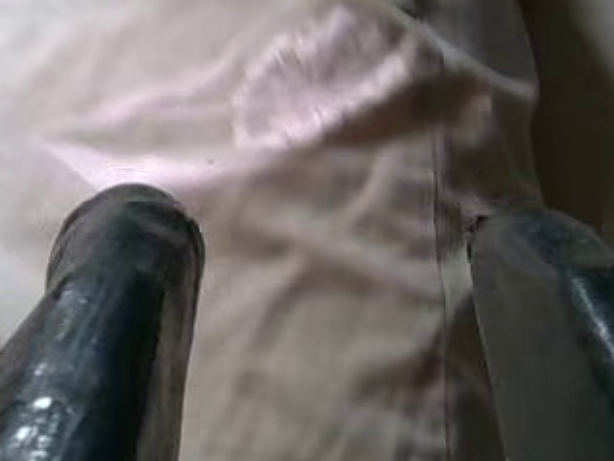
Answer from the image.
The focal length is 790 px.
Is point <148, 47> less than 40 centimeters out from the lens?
Yep.
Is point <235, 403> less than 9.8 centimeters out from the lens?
Nope.
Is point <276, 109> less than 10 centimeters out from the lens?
Nope.
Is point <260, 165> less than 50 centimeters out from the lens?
Yep.
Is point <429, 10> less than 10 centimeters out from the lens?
Nope.
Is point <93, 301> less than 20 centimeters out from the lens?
Yep.
